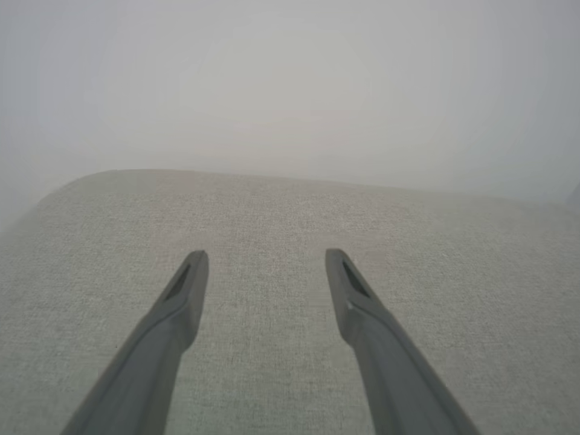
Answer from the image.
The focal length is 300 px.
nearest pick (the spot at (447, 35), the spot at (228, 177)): the spot at (228, 177)
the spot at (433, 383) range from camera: 2 in
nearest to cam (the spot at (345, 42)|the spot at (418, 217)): the spot at (418, 217)
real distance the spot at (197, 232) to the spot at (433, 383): 10 in
